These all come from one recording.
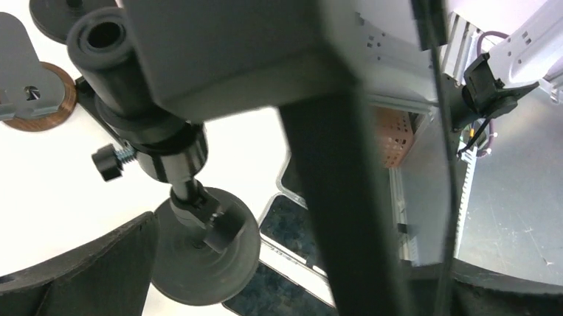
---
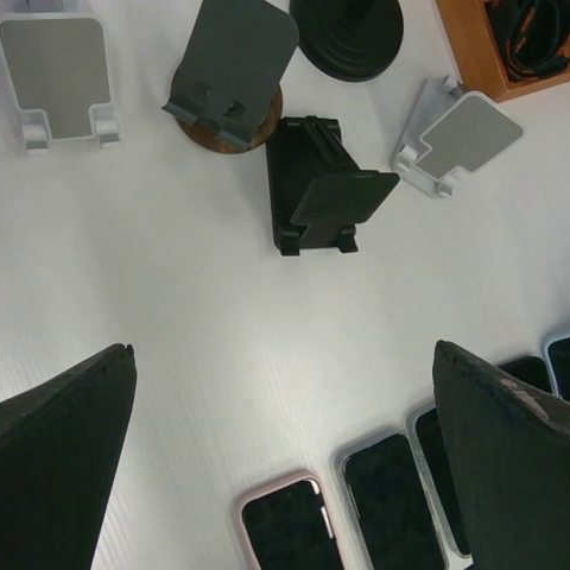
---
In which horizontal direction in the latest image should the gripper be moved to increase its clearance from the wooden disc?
right
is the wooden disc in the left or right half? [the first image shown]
left
